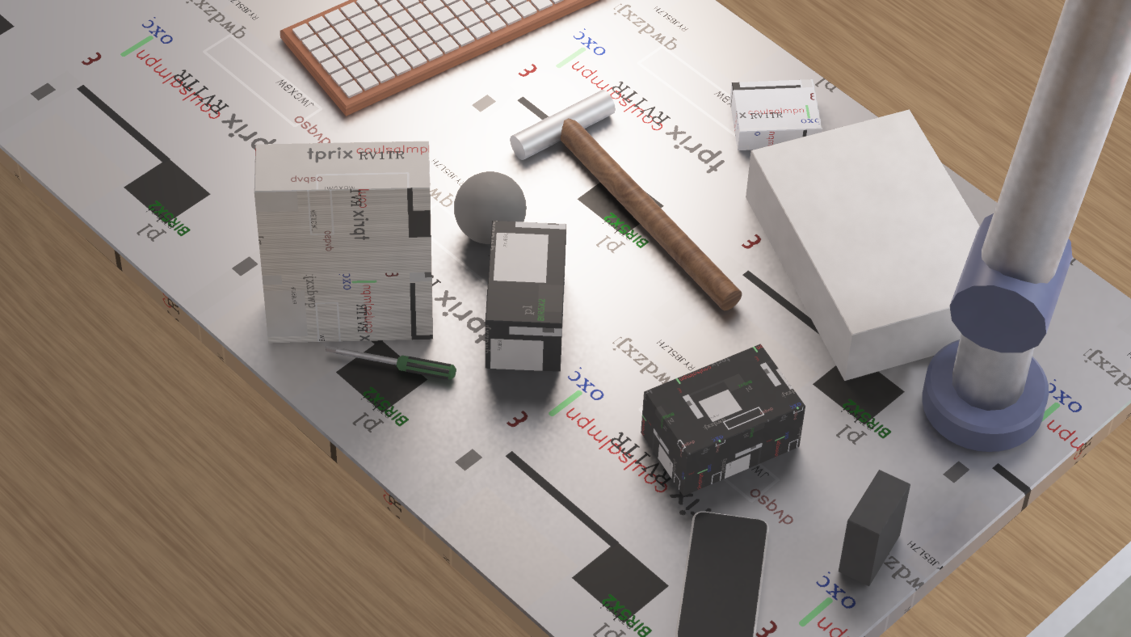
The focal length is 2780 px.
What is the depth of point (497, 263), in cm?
257.1
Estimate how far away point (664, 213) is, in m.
2.68
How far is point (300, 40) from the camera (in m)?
2.83
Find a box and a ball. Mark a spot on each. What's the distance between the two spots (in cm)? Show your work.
Box: pixel (867, 238), depth ≈ 260.5 cm
Ball: pixel (488, 204), depth ≈ 262.7 cm
Gap across the image ≈ 35.7 cm
Depth gap = 262.7 − 260.5 = 2.2 cm
Total distance = √(gap across the image² + depth gap²) = √(35.7² + 2.2²) = 35.8 cm
